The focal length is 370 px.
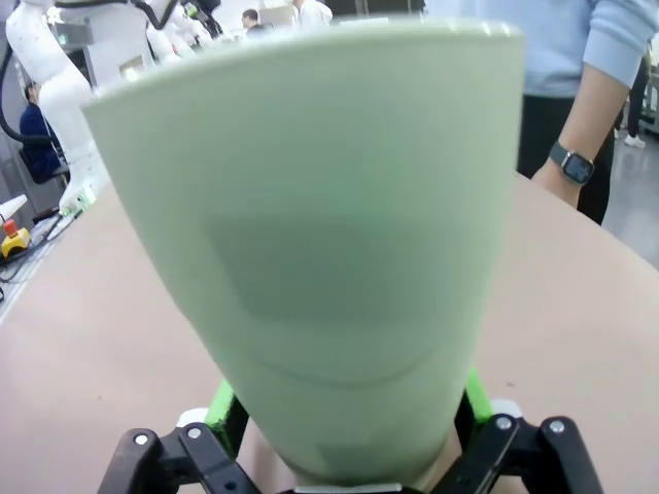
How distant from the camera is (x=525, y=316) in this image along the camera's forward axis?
0.697ft

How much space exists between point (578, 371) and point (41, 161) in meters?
3.345

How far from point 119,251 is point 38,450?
9.64 inches

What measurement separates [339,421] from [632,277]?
0.888 feet

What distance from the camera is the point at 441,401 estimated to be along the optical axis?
0.089 meters

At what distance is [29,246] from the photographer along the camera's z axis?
0.767 meters

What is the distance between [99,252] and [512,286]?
418 mm

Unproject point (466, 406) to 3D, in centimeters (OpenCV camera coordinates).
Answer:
(4.4, 4.9, 10.8)

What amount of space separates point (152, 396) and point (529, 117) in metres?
0.589

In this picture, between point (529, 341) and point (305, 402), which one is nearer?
point (305, 402)

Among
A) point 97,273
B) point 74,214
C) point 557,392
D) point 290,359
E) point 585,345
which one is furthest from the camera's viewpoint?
point 74,214

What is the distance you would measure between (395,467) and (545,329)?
15.2cm

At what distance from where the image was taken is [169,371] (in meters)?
0.214

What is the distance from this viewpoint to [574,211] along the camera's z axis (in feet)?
1.012

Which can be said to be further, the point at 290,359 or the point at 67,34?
the point at 67,34

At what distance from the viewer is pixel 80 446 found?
0.543 ft

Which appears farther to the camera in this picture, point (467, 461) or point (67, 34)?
point (67, 34)

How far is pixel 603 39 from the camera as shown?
0.340 meters

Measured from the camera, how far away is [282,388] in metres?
0.078

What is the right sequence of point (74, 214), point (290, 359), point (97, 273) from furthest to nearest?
point (74, 214) → point (97, 273) → point (290, 359)

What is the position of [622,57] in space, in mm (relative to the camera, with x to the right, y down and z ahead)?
(389, -265, 333)

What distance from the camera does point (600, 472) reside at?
0.118 metres

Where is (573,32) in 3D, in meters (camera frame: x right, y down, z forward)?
(0.351, -0.323, 0.387)
